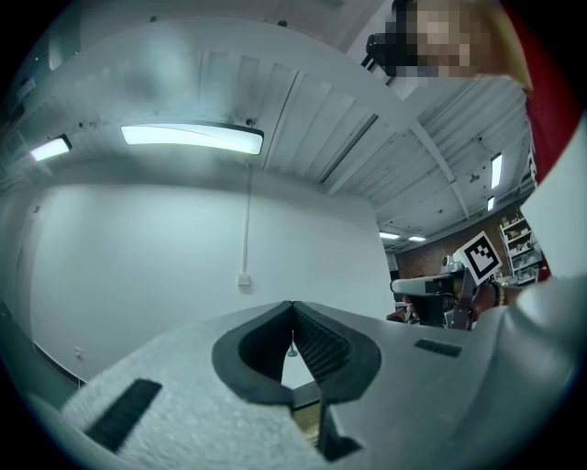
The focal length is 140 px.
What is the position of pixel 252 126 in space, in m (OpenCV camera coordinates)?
(-0.394, -1.049, 1.124)

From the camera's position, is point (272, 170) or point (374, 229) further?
point (374, 229)

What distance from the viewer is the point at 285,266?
4.230 feet

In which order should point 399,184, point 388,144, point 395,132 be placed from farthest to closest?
point 399,184
point 388,144
point 395,132

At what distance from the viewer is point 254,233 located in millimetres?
1299

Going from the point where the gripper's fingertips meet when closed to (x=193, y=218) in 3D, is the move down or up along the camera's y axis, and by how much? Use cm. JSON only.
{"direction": "up", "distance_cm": 19.0}

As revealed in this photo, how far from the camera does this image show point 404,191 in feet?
7.061

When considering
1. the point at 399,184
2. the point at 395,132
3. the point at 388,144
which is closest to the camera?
the point at 395,132

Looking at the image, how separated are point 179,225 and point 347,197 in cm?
223.7

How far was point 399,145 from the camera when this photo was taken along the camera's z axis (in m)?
1.339

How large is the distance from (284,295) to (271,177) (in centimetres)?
136.4

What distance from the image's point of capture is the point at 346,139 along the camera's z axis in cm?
130.0

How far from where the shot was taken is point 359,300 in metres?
1.461

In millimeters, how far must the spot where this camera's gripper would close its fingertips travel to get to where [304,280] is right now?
1270

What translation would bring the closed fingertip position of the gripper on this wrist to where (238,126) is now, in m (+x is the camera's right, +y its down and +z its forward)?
(-0.412, -0.844, 0.718)

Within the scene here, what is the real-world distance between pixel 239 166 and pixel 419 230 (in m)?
6.189

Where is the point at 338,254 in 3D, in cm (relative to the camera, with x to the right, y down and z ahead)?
(54.5, 25.1, 159.3)

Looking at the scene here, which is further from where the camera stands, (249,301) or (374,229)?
(374,229)

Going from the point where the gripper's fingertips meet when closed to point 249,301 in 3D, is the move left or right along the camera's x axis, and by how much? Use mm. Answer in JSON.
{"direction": "left", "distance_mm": 365}

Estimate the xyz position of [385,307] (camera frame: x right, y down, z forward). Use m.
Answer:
(1.289, 1.023, 1.589)

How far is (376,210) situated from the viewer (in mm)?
2790

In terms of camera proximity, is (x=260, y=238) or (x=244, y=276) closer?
(x=244, y=276)

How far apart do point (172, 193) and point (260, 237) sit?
1.022 m

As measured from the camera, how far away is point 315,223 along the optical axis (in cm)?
163.0

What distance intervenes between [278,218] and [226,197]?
59.1cm

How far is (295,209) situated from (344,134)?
3.283 feet

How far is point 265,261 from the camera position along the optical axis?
1.238m
